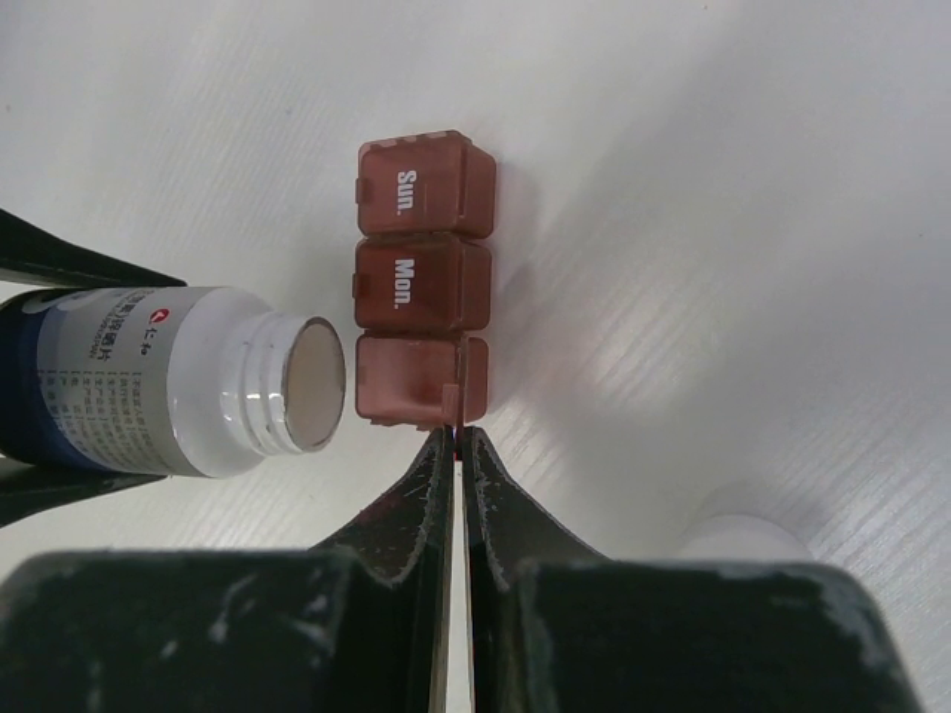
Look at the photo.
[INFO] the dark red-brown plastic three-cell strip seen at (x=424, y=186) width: 4.2 cm
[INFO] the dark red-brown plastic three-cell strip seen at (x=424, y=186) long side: 8.4 cm
